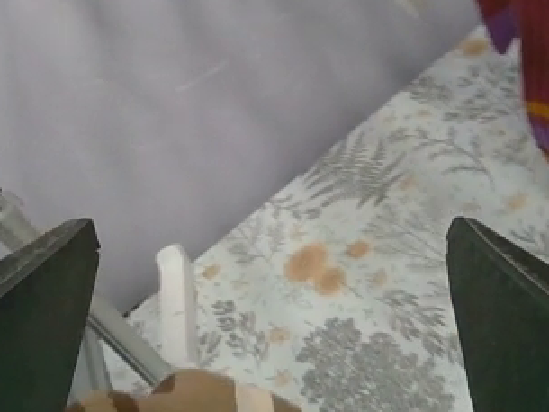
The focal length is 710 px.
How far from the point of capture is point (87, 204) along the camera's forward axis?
0.750 meters

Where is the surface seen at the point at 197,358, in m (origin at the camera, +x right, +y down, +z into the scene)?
(-0.071, 0.139, 0.663)

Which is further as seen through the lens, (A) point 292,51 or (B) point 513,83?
(A) point 292,51

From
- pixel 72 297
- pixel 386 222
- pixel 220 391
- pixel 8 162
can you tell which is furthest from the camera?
pixel 8 162

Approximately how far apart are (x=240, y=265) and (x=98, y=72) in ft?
0.787

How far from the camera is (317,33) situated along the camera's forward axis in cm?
74.6

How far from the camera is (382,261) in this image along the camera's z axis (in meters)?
0.625

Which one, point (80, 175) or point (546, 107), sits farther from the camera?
point (80, 175)

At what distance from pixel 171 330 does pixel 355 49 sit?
0.355 meters

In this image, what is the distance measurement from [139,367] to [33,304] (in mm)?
498

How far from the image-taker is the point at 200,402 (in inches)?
12.41

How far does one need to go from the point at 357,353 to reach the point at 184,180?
0.295 meters

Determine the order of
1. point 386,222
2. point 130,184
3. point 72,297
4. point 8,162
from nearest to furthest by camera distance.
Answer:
point 72,297 < point 386,222 < point 8,162 < point 130,184

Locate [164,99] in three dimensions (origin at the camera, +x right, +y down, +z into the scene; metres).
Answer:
(-0.113, -0.110, 0.725)

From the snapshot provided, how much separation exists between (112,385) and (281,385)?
20.6cm

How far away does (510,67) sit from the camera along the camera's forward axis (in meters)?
0.703

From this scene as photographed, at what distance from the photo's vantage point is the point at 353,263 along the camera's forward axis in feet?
2.107

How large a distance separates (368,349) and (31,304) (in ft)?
1.586

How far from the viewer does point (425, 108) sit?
0.733 m

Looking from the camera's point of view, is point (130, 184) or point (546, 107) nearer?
point (546, 107)

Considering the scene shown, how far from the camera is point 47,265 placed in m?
0.121

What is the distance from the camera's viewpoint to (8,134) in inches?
27.13

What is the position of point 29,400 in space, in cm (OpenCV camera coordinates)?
(-3.8, 3.0, 11.3)
